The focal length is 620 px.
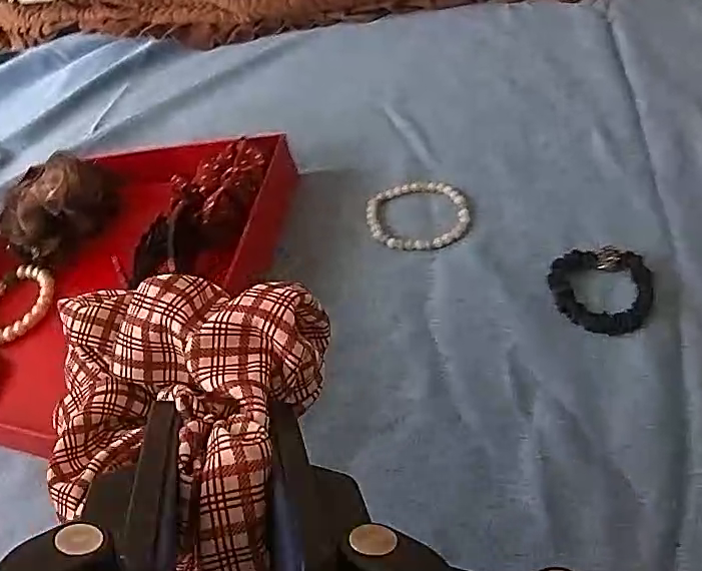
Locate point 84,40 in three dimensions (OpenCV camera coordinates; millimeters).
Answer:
(-304, -291, 633)

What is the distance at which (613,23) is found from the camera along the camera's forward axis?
0.450 meters

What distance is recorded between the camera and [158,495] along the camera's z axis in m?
0.083

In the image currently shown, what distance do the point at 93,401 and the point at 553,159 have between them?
328 mm

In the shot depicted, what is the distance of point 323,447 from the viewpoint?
0.283 meters

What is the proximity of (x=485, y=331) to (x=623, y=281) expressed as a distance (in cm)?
8.0

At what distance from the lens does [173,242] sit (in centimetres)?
33.8

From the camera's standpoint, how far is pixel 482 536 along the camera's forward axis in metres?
0.236

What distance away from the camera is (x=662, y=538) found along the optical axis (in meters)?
0.214

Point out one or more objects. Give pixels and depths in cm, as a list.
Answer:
- blue sheet (676, 420): 24.6 cm
- checked scrunchie (195, 340): 11.9 cm

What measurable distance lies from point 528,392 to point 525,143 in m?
0.177

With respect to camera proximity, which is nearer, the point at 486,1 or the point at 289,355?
the point at 289,355

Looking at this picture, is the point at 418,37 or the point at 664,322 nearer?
the point at 664,322

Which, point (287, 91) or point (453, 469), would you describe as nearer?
point (453, 469)

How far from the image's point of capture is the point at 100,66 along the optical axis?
0.602 metres

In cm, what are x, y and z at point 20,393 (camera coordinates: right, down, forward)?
(-20.2, 7.0, 33.9)

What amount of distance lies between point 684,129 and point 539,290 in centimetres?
16.5

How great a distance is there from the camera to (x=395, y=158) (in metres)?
0.406
